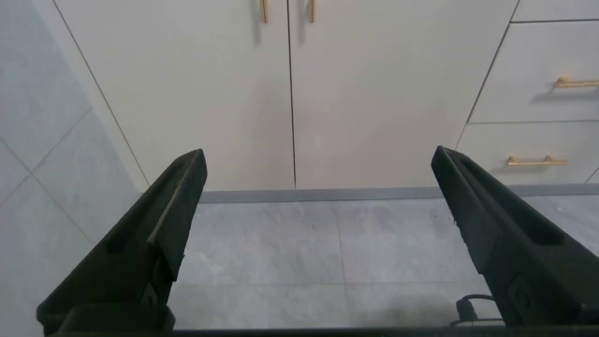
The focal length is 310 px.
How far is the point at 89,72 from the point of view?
23.89 inches

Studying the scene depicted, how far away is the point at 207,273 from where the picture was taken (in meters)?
0.810

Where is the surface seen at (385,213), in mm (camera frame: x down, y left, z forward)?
(136, -265, 947)

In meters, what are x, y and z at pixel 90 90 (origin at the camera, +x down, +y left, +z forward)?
(-0.167, 0.441, 0.636)

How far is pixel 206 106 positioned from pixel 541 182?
0.918 m

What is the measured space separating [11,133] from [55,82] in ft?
0.463

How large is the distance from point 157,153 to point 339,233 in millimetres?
546

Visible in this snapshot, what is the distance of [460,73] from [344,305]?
0.589 m

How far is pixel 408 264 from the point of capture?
0.823 metres

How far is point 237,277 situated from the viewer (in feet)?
2.633

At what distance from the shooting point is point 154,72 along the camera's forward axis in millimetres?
612

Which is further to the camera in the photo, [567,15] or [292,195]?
[292,195]

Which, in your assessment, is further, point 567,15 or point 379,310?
point 379,310

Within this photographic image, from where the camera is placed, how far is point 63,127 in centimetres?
57.2

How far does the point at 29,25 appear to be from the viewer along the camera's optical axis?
0.504 m

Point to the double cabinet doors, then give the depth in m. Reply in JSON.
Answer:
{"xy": [290, 84], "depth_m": 0.632}

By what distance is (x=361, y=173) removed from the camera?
0.833 m
